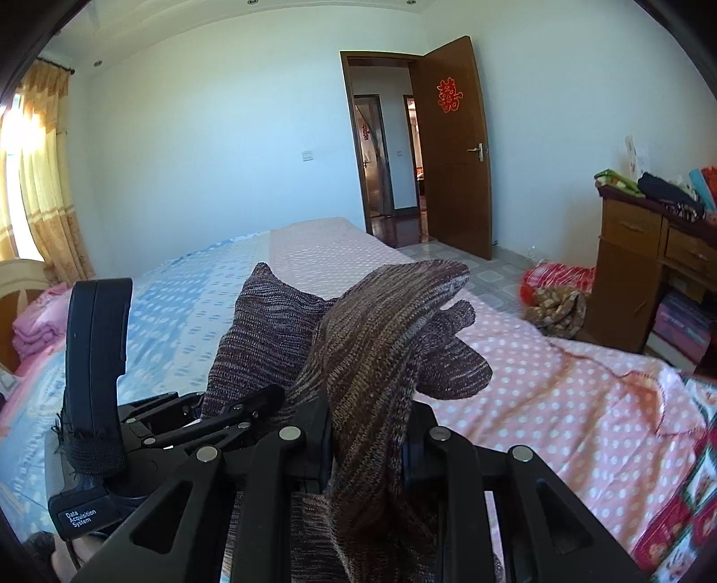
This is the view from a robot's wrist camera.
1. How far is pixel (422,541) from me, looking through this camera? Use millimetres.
67 mm
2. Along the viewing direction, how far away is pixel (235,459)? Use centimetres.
6.8 cm
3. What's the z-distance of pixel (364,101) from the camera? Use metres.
3.377 m
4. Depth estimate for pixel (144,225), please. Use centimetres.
181.3 cm
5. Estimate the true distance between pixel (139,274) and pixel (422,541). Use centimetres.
282.8 cm
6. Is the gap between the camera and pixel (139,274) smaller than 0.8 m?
no
